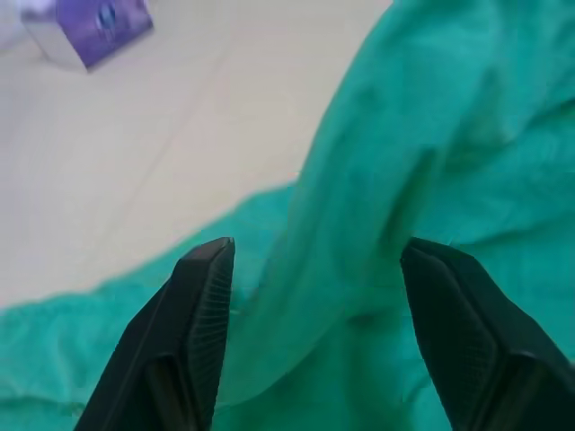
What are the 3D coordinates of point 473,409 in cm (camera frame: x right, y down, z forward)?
(3.5, 3.7, 6.6)

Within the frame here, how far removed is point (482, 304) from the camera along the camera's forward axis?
0.213 ft

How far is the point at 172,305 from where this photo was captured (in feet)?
0.223

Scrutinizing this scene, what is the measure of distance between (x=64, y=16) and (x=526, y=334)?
518 mm

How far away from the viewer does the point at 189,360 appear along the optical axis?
0.203 feet

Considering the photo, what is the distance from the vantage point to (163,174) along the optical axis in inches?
10.82

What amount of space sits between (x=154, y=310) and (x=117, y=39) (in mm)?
496

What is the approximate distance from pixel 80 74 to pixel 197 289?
469 mm

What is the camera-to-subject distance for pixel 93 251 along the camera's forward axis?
0.228 metres

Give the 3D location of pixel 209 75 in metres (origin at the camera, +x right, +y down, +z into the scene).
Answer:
(-0.081, -0.147, 0.365)

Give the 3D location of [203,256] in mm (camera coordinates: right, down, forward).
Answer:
(-20, 9, 83)

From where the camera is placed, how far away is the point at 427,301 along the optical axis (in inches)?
3.25

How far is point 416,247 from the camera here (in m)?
0.089

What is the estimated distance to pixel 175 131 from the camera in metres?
0.311

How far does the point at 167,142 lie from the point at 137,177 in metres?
0.043

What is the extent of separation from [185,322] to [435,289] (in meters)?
0.054

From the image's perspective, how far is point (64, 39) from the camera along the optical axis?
0.416 meters

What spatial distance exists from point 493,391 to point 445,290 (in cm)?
2.0
